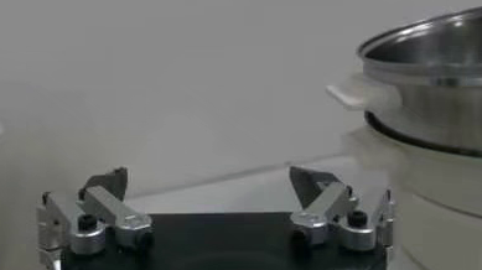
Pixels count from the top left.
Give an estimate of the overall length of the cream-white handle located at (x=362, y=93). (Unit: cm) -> Approximately 7.3cm.
